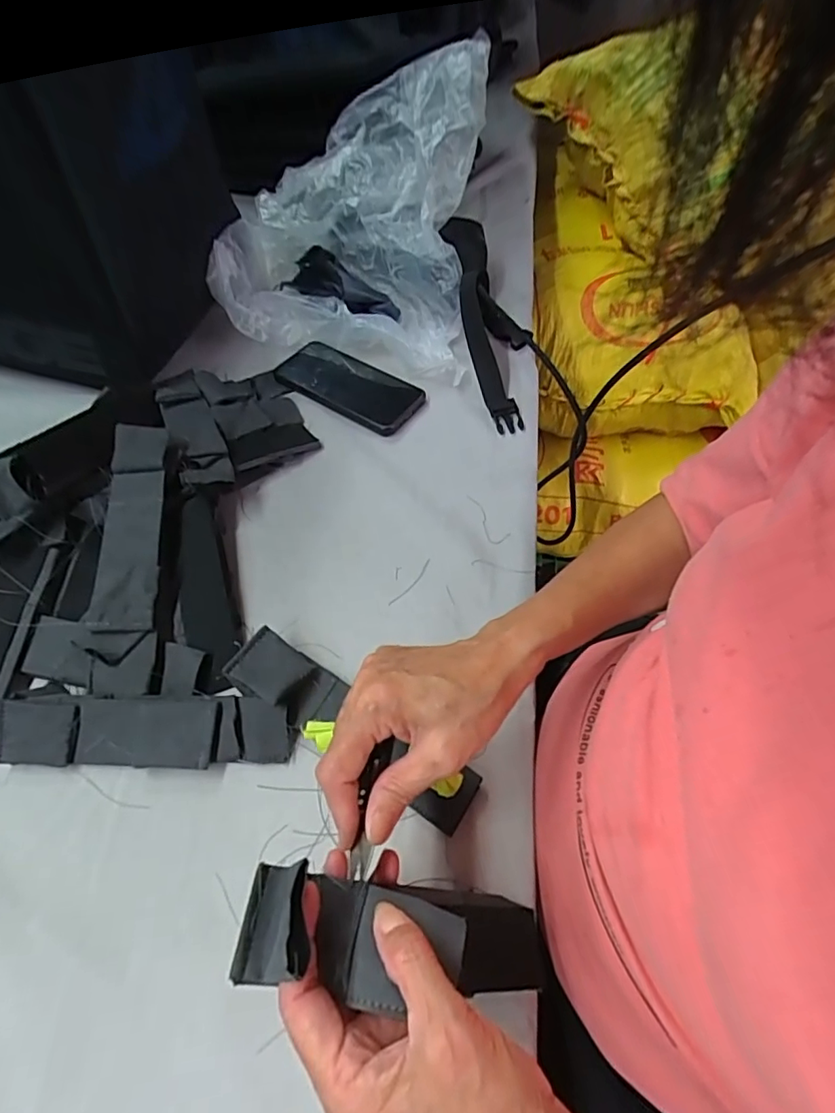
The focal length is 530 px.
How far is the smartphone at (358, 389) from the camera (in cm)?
59.3
